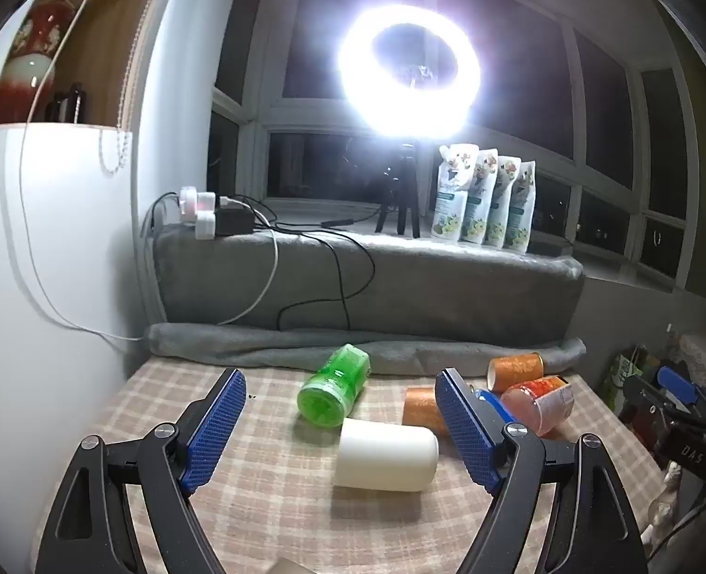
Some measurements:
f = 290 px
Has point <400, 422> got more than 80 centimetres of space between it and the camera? No
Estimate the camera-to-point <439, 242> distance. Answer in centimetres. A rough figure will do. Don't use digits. Forty-eight centimetres
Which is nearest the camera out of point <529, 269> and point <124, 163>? Point <124, 163>
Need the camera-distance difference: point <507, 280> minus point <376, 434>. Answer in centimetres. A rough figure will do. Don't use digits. Twenty-one centimetres
